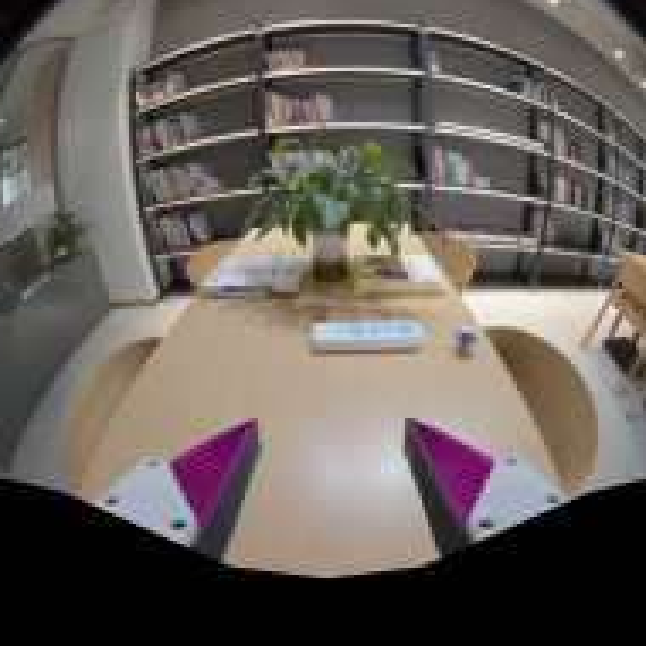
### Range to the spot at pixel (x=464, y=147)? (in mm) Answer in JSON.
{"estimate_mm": 1807}

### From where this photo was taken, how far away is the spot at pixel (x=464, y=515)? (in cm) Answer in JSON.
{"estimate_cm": 7.0}

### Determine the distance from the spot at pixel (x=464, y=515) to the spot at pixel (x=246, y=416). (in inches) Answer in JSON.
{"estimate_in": 15.2}

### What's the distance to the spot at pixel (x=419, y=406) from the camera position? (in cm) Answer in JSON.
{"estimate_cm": 41.3}

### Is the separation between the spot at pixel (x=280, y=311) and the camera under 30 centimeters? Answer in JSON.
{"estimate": false}

